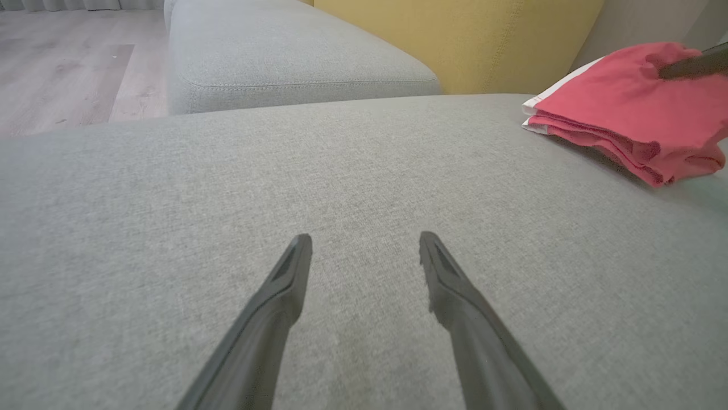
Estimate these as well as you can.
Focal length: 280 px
Input: Tell me the distance between the surface at (228, 69) and the surface at (599, 198).
A) 536 mm
B) 963 mm
Output: A
Input: Is the distance from the camera to the surface at (573, 65) smaller than the distance from the camera to the surface at (599, 198)?
A) Yes
B) No
Output: B
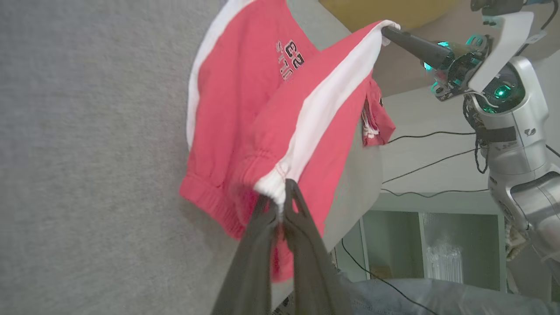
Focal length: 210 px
Input: Tell me the distance between the surface at (94, 261) and the surface at (93, 208).
A) 47 mm
B) 69 mm
C) 32 mm
D) 101 mm
Output: C
Input: Is the distance from the camera to the surface at (93, 208) smaller than the distance from the camera to the surface at (194, 139)?
A) No
B) Yes
Output: B
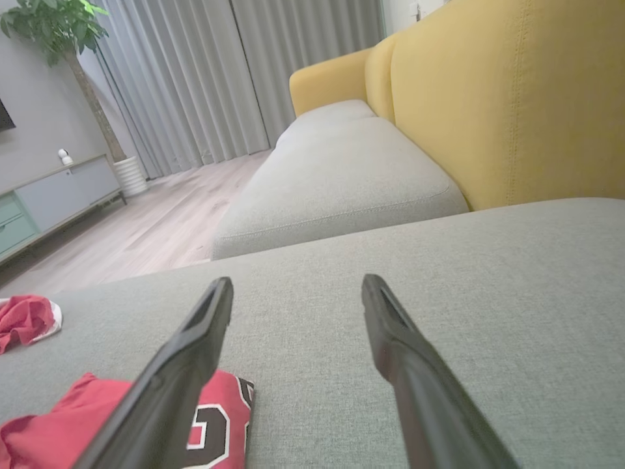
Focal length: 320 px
Input: Tell me the distance between the surface at (69, 40) and the surface at (107, 187).
A) 144 mm
B) 302 mm
C) 637 mm
D) 1344 mm
Output: D
Input: Is the distance from the camera to the surface at (66, 193) smaller than the distance from the camera to the surface at (107, 187)?
A) No
B) Yes
Output: B
